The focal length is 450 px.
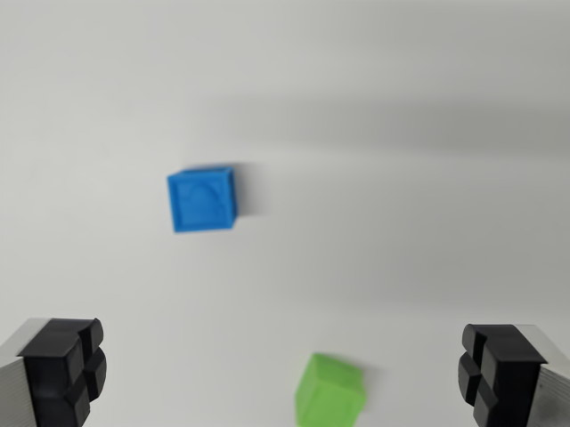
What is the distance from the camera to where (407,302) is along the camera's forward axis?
1.592 feet

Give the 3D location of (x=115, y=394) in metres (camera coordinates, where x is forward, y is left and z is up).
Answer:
(0.497, 0.193, -0.197)

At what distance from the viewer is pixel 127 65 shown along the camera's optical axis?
0.437 meters

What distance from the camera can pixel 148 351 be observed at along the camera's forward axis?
489 mm

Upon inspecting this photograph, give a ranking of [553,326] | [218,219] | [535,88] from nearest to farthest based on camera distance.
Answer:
[218,219] → [535,88] → [553,326]

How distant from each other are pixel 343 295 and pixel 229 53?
272 mm

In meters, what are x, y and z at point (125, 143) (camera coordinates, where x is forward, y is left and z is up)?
(0.451, 0.166, 0.071)

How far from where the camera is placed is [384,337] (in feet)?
1.613

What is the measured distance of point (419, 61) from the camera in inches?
17.40

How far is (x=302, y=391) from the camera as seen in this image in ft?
1.563

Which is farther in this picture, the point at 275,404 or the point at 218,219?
the point at 275,404

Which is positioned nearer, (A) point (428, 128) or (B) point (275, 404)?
(A) point (428, 128)

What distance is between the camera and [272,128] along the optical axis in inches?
17.75

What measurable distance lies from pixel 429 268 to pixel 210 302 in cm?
23.6

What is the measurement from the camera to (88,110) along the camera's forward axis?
17.49 inches

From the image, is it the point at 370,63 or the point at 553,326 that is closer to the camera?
the point at 370,63

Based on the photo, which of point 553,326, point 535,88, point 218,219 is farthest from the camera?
point 553,326

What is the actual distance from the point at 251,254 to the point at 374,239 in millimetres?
130

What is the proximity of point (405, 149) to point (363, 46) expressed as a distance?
0.357ft

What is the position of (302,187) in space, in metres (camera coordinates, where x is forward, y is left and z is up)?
(0.462, -0.011, 0.029)

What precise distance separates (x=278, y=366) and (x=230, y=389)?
59 millimetres

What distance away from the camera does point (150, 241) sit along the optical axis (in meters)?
0.468

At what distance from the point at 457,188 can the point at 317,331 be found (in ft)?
0.692
